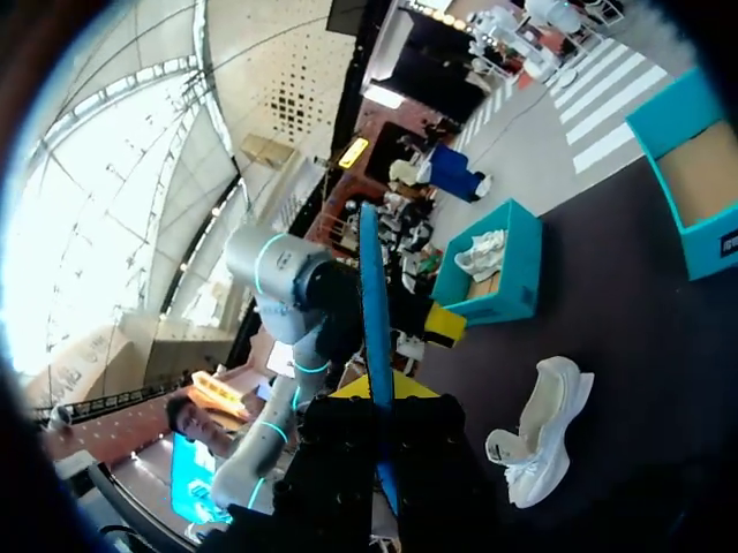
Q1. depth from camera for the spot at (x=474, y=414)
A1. 55.7 cm from the camera.

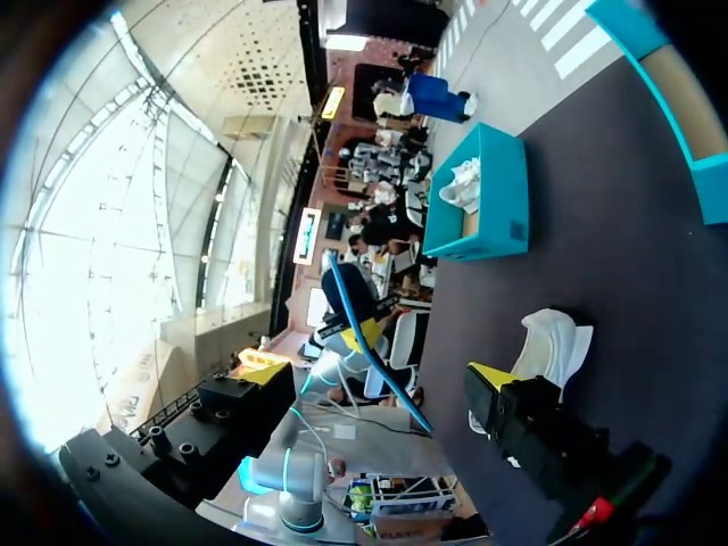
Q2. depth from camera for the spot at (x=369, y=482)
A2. 159.9 cm from the camera.

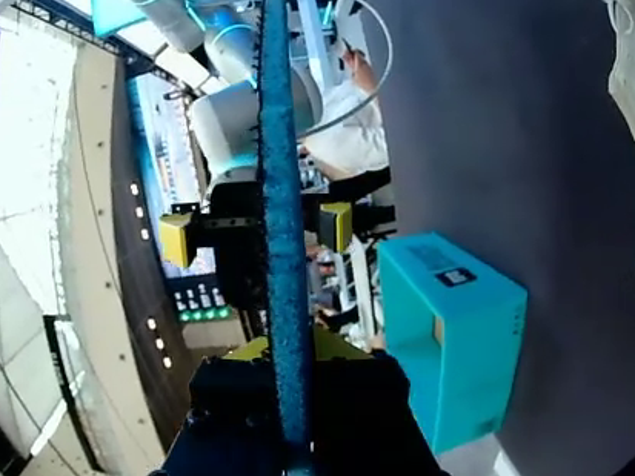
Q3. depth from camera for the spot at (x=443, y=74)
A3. 49.0 cm from the camera.

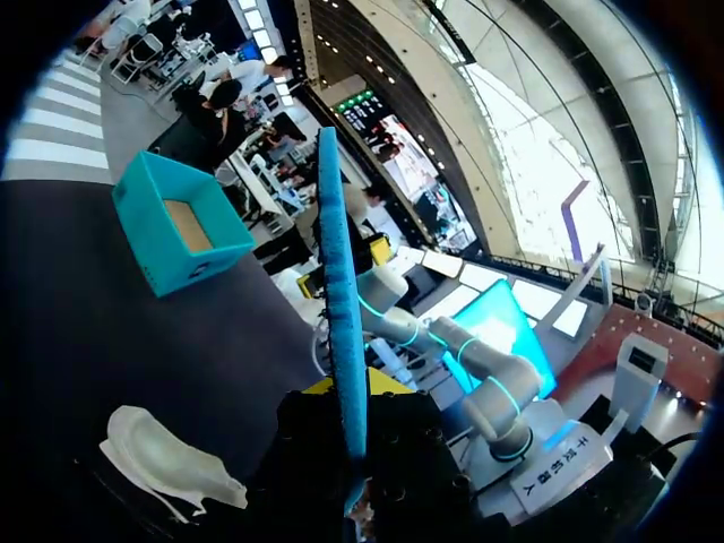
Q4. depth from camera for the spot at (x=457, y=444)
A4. 141.9 cm from the camera.

